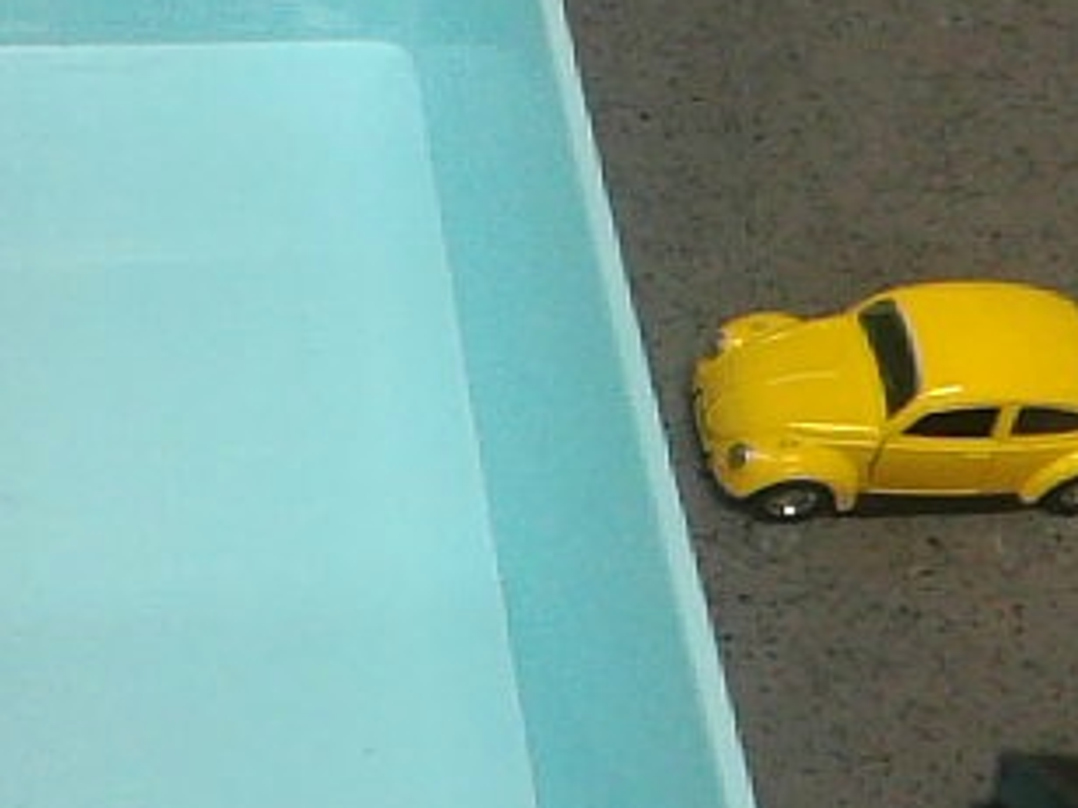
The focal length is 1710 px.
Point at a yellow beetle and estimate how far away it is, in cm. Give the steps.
Pixel: (971, 386)
Edges: (923, 285), (928, 495)
Size in the image = sqrt((928 - 923)**2 + (495 - 285)**2) = 210 px
Real size ~ 4.7 cm
Depth = focal length * real size / size in the image = 1710 * 4.7 / 210 = 38.3 cm
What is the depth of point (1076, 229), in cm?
44.9
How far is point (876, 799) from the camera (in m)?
0.354
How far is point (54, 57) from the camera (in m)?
0.455
